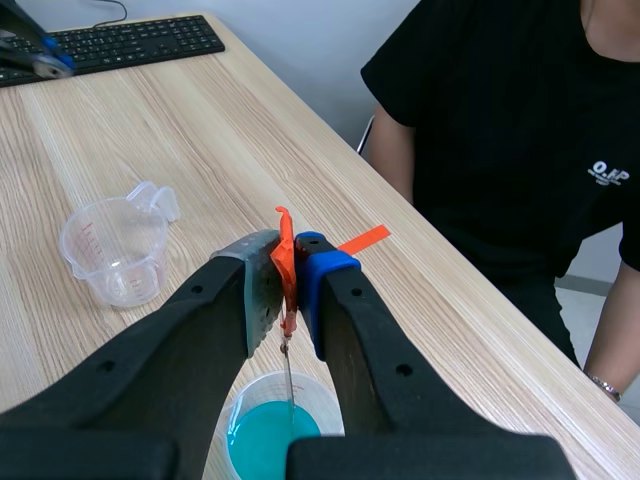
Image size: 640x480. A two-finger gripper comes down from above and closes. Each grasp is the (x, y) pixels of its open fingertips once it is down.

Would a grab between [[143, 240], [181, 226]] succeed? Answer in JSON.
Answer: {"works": true}

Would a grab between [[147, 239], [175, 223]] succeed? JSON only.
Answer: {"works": true}

